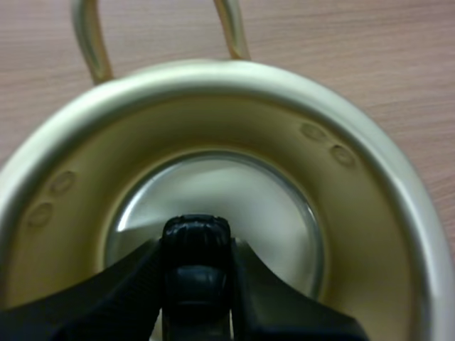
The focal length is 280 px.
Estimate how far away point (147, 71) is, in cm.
9.9
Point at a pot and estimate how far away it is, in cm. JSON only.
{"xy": [240, 140], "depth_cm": 14.8}
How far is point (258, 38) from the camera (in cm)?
17.4
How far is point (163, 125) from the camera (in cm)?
12.2
